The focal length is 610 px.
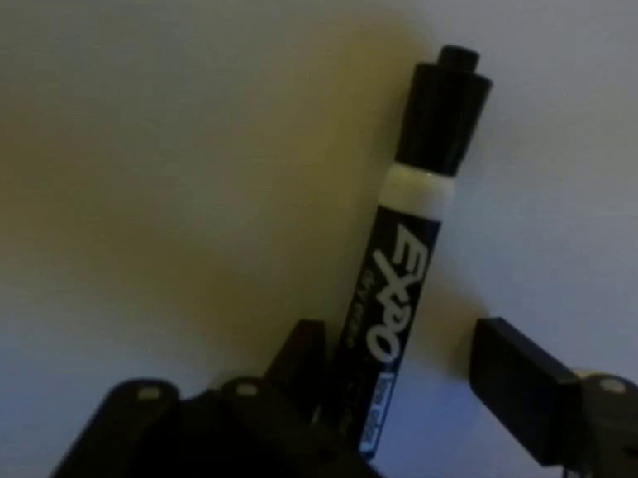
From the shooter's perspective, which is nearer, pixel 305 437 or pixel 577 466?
pixel 305 437

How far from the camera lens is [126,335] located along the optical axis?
0.516 feet

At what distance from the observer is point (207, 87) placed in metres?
0.146

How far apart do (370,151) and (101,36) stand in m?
0.070

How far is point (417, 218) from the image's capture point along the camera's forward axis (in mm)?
145

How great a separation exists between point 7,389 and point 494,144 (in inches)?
5.60

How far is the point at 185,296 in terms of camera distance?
0.514ft

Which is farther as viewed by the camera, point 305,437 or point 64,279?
point 64,279

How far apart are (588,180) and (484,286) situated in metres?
0.037

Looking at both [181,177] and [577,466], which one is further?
[181,177]

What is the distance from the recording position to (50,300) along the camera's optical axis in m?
0.153

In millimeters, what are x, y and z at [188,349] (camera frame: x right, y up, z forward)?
(-35, -30, 160)

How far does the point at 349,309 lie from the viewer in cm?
15.5

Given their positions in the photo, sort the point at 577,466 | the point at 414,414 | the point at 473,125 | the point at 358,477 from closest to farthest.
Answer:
the point at 358,477 < the point at 577,466 < the point at 473,125 < the point at 414,414

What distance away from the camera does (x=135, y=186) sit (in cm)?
14.9

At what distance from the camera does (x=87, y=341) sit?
0.157 m

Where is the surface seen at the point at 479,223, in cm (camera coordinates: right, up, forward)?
(4.1, 0.4, 15.9)

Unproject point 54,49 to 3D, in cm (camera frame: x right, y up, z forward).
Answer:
(-6.2, 4.4, 14.1)

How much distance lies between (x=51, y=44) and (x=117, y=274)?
5.7 cm

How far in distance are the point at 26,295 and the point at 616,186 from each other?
15.4cm

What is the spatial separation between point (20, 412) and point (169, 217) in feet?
0.224

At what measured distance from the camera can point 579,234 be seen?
0.530ft

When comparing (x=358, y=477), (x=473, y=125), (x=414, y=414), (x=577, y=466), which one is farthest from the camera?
(x=414, y=414)
